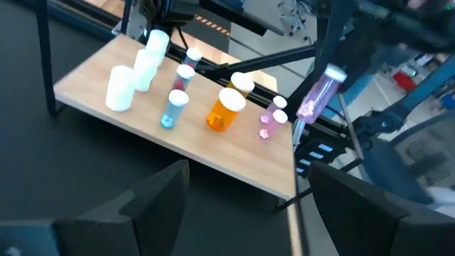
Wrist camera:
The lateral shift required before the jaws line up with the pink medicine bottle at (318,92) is 8.4 cm right.
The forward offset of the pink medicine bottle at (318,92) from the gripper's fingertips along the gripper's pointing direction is 14.7 cm.
